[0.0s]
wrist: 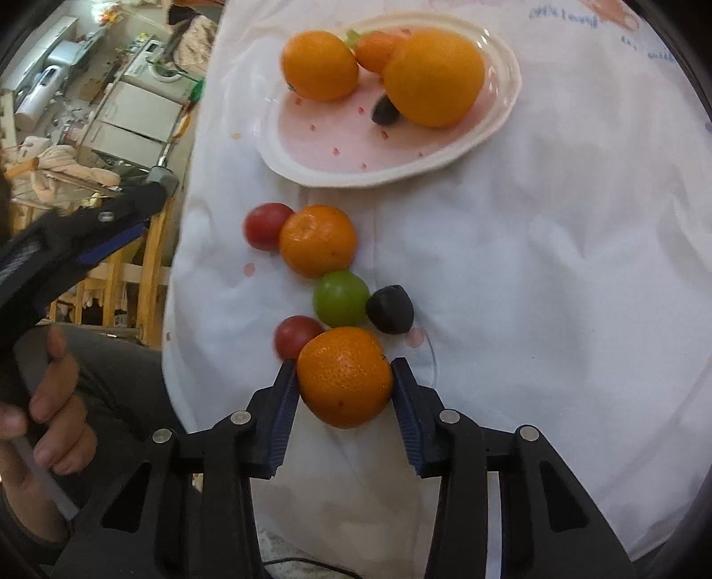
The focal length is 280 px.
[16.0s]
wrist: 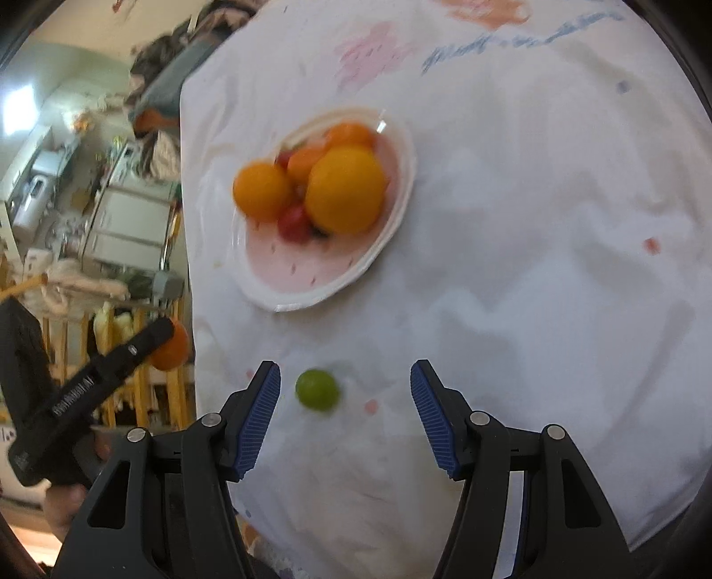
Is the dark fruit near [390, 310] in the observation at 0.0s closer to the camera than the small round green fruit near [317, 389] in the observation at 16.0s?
Yes.
